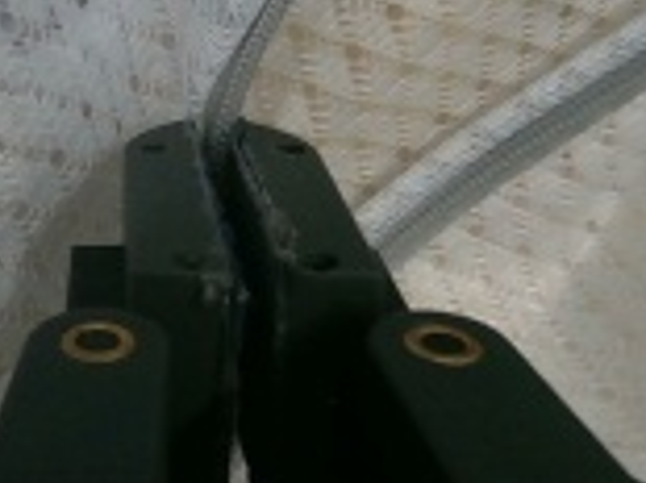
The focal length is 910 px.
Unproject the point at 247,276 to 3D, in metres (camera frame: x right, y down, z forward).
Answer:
(-0.007, 0.003, 0.083)

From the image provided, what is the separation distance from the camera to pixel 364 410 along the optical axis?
0.073 m

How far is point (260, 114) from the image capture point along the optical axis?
0.107 m

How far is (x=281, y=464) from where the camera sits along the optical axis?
78mm

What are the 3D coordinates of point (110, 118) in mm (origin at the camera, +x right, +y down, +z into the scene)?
(-24, -14, 98)

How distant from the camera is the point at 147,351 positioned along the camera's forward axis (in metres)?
0.067

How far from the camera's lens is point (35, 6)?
0.311 feet

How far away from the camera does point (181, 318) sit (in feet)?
0.249

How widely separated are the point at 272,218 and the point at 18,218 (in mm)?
30

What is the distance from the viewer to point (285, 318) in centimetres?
7.6

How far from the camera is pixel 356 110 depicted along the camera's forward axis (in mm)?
111

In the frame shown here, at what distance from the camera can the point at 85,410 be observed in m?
0.061

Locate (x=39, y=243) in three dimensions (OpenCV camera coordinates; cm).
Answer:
(-3.1, 0.0, 9.5)
